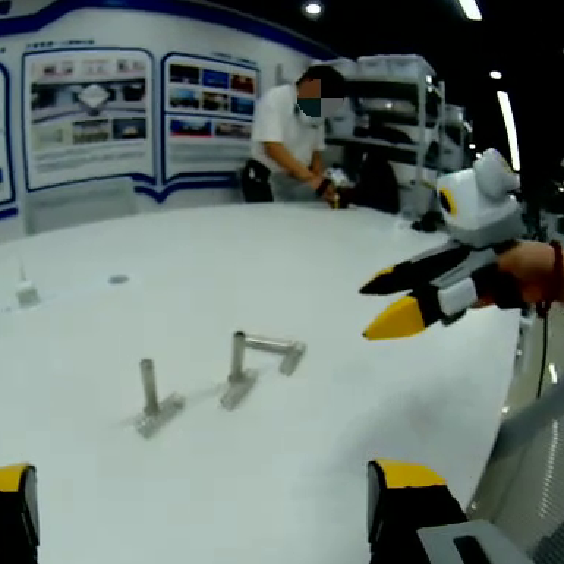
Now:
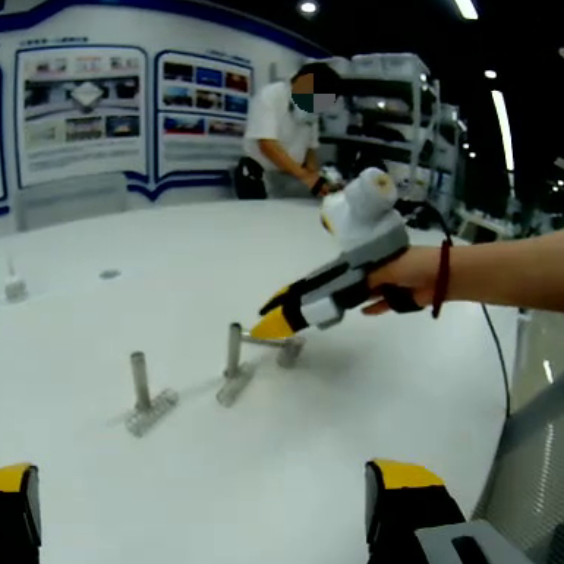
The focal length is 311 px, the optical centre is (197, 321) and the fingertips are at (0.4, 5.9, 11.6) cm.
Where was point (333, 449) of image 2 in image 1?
[333, 451]
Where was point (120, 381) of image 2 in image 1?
[130, 386]
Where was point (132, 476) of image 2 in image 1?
[140, 476]
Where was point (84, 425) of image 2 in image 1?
[94, 428]
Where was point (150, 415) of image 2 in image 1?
[158, 418]
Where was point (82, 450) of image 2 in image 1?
[93, 451]
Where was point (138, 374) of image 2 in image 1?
[147, 379]
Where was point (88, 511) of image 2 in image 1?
[97, 509]
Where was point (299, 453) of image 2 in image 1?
[300, 456]
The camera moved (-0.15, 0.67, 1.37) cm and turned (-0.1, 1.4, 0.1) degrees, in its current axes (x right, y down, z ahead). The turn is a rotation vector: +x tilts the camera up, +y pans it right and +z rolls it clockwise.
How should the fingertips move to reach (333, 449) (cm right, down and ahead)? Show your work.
In image 1: (333, 451)
Lens distortion: too large to triangulate
Estimated depth ≈ 22.3 cm
Right of the camera ≈ 11.2 cm
Down from the camera ≈ 10.5 cm
From the fingertips = (right, down, depth) − fingertips = (11.2, 10.5, 22.3) − (0.4, 5.9, 11.6) = (10.8, 4.6, 10.7) cm
Is that point where the fingertips would close? no
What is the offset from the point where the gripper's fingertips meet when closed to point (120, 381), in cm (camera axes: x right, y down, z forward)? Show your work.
In image 1: (130, 386)
Lens distortion: small
Without the rotation = (130, 386) rotated by (0.1, -1.4, -0.1) degrees = (122, 386)
Disparity in y = 386 − 381 = 5 px, too small to triangulate
Estimated depth ≈ 29.9 cm
Right of the camera ≈ -7.6 cm
Down from the camera ≈ 6.0 cm
From the fingertips = (right, down, depth) − fingertips = (-7.6, 6.0, 29.9) − (0.4, 5.9, 11.6) = (-8.0, 0.1, 18.3) cm
Is that point where the fingertips would close? no
